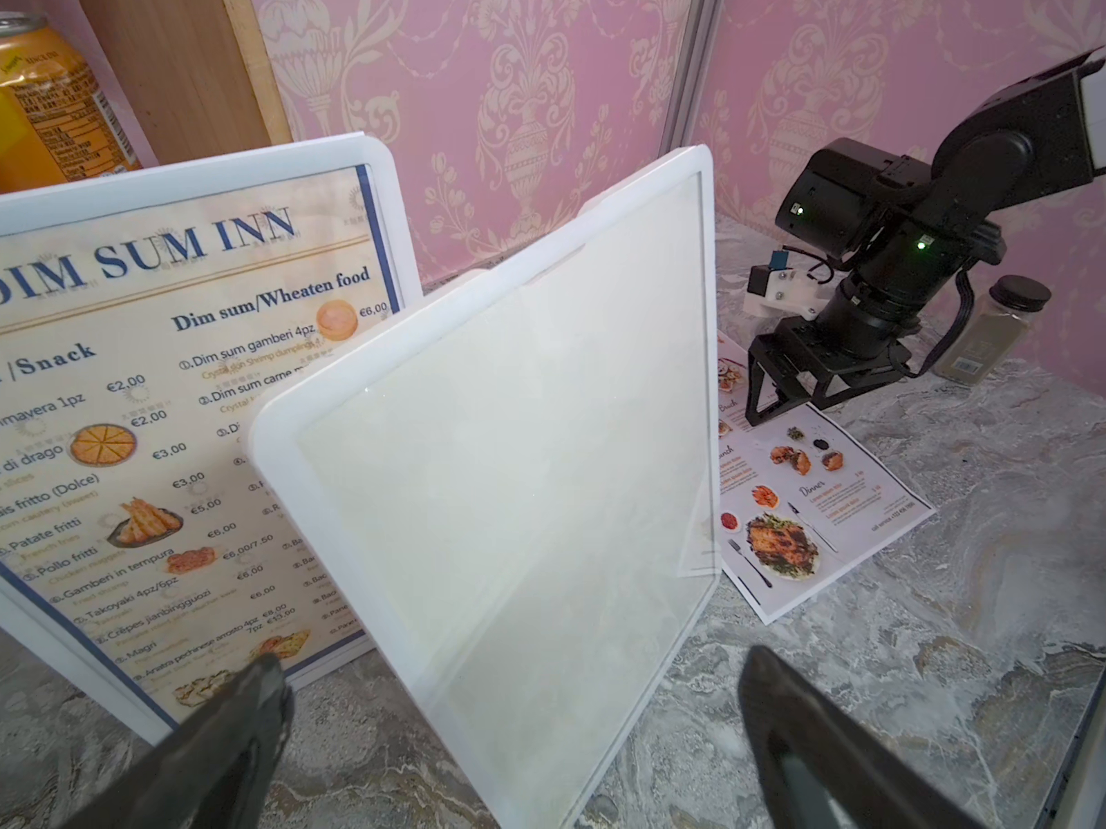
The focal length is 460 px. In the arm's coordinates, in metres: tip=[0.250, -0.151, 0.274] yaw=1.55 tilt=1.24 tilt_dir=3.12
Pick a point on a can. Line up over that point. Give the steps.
Can: at (5, 84)
Spot straight below the gripper: (513, 795)
Offset right in the image: about -0.220 m
Offset up in the image: about 0.201 m
Image right, in the arm's axes = (cos(yaw), sin(yaw)) = (cos(1.55), sin(1.55)) = (0.021, 1.000)
Image up, in the arm's axes = (-sin(yaw), cos(yaw)) = (-1.000, 0.021)
Move = offset right * image right + offset up * image up = -0.220 * (0.021, 1.000) + 0.201 * (-1.000, 0.021) = (-0.206, -0.216) m
Goal = tip + move = (0.250, -0.151) + (-0.206, -0.216) = (0.044, -0.367) m
Length of the move = sqrt((-0.206)^2 + (-0.216)^2) = 0.298 m
Lined up already (within 0.02 m)? 0.298 >= 0.02, so no
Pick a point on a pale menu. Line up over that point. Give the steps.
Pale menu: at (70, 358)
Spot straight below the gripper: (513, 795)
Offset right in the image: about -0.177 m
Offset up in the image: about 0.111 m
Image right, in the arm's axes = (cos(yaw), sin(yaw)) = (cos(1.55), sin(1.55)) = (0.021, 1.000)
Image up, in the arm's axes = (-sin(yaw), cos(yaw)) = (-1.000, 0.021)
Move = offset right * image right + offset up * image up = -0.177 * (0.021, 1.000) + 0.111 * (-1.000, 0.021) = (-0.115, -0.175) m
Goal = tip + move = (0.250, -0.151) + (-0.115, -0.175) = (0.135, -0.326) m
Length of the move = sqrt((-0.115)^2 + (-0.175)^2) = 0.209 m
Lined up already (within 0.02 m)? 0.209 >= 0.02, so no
